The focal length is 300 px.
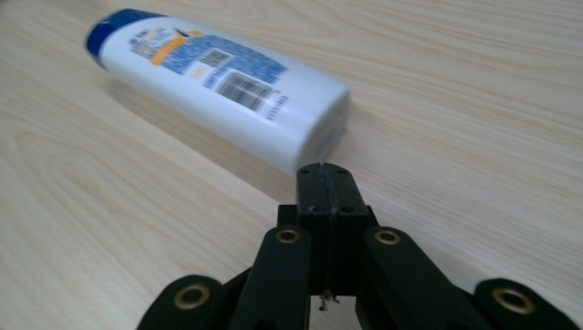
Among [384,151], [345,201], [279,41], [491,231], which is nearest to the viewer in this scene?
[345,201]

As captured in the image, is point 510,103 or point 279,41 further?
point 279,41

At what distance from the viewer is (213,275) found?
13.6 cm

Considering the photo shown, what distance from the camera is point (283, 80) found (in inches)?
5.56

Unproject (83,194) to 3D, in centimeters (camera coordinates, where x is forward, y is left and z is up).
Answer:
(16.7, 11.7, -1.7)

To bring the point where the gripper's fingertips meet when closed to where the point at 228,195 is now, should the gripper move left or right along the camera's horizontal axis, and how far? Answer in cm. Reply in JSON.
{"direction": "left", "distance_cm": 4.1}

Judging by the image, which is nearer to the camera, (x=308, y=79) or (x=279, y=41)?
(x=308, y=79)

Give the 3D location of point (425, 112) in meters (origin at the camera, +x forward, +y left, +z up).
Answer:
(0.164, -0.074, 0.029)

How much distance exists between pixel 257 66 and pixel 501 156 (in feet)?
0.420

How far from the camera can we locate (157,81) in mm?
162

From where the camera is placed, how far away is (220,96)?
0.143 m

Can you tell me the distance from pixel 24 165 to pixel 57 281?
86mm

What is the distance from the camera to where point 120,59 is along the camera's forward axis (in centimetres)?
17.4

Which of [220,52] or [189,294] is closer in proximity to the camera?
[189,294]

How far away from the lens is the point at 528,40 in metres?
0.179

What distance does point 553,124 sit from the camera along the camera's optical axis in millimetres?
150

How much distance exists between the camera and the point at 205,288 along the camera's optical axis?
2.25 inches

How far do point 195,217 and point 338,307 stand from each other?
8.4cm

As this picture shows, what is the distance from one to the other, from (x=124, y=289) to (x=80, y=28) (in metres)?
0.231

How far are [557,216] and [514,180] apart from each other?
2.1cm

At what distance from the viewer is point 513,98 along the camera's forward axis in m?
0.161

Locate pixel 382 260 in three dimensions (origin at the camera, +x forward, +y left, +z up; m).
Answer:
(0.061, -0.019, -0.020)

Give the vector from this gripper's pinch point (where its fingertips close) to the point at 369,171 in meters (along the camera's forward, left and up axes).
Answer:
(0.039, -0.031, 0.003)

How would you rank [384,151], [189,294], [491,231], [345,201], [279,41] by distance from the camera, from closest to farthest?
[189,294], [345,201], [491,231], [384,151], [279,41]

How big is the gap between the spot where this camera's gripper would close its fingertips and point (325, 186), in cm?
2.4

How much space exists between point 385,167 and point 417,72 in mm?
69

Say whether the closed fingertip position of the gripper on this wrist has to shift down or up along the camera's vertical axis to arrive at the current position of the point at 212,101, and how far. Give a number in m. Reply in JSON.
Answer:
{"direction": "up", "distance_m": 0.037}
